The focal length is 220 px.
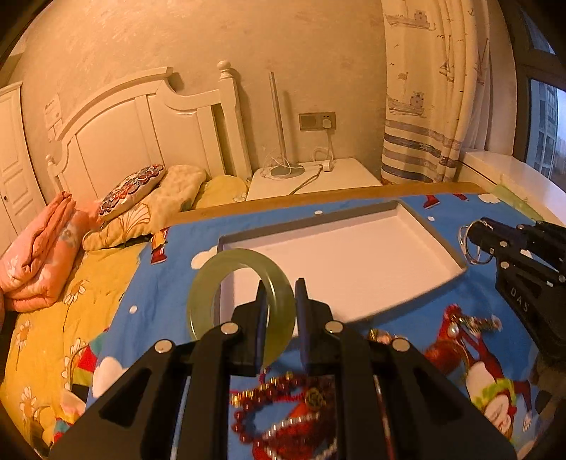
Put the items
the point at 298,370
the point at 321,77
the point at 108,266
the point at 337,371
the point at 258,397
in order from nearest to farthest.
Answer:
1. the point at 337,371
2. the point at 258,397
3. the point at 298,370
4. the point at 108,266
5. the point at 321,77

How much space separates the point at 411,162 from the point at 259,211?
0.648 meters

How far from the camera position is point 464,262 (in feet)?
0.636

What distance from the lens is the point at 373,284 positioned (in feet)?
0.778

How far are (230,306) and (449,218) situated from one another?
0.386m

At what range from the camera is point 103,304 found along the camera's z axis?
446 mm

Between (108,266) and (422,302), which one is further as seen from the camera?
(108,266)

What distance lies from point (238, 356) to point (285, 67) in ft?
3.500

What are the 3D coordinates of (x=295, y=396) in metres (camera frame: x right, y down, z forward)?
(0.011, 0.141, 0.149)

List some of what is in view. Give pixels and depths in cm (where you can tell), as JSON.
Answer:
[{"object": "grey tray", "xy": [449, 247], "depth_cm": 22.1}, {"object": "pale green jade bangle", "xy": [212, 279]}]

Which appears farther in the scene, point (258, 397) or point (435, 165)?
point (435, 165)

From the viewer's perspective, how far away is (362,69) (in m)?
0.770

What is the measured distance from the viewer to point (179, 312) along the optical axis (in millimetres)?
236

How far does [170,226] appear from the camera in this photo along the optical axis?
1.343 feet

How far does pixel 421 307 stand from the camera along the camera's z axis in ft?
0.651

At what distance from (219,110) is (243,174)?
33.8cm

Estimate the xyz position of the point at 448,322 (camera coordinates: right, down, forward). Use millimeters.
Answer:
(182, 98, 173)

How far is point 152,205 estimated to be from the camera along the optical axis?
0.706 meters
